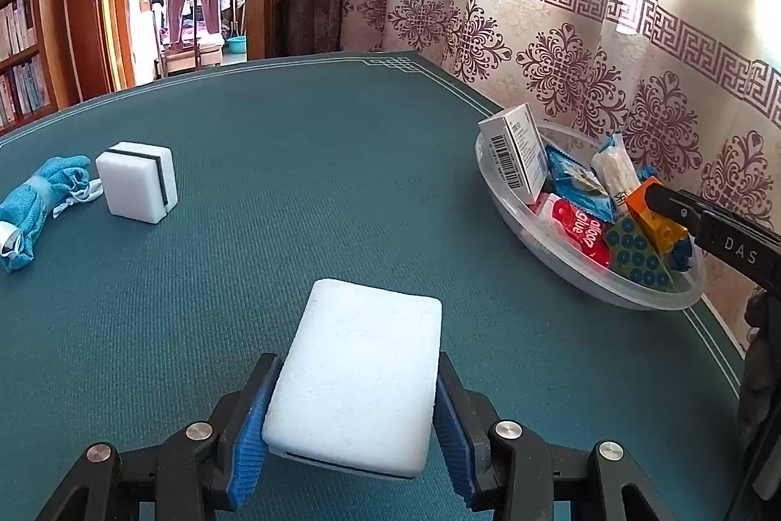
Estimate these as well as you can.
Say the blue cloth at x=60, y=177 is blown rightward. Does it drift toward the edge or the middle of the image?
the middle
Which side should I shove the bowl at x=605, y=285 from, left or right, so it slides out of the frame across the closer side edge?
left
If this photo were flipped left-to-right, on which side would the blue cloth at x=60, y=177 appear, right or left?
right
